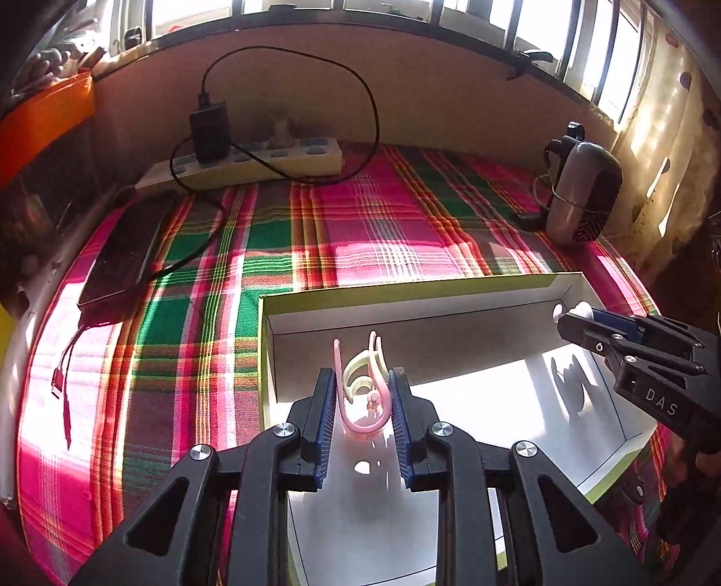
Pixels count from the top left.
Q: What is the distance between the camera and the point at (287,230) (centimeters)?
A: approximately 22.0 centimeters
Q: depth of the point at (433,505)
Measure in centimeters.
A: approximately 10.7 centimeters
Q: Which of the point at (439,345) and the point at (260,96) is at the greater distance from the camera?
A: the point at (260,96)
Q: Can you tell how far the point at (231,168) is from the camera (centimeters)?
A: approximately 25.4 centimeters
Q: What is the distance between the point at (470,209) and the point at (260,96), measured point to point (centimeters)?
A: approximately 32.0 centimeters
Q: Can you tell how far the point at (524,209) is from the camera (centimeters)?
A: approximately 31.2 centimeters
